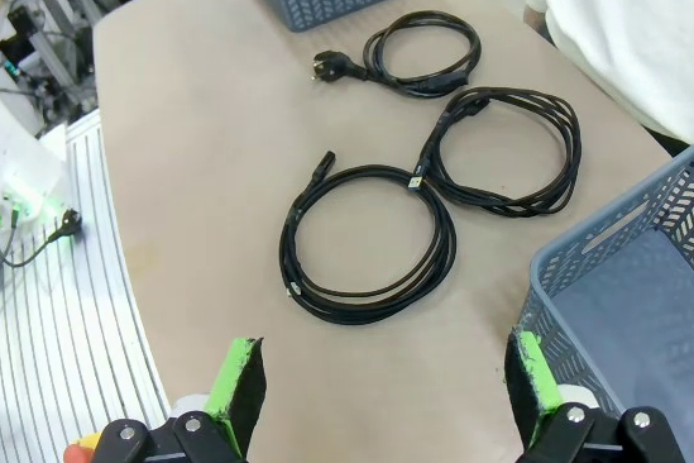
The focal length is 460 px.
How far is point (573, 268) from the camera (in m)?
0.356
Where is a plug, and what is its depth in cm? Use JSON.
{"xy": [333, 66], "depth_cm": 53.4}
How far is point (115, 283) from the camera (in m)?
0.594
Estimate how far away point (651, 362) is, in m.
0.353
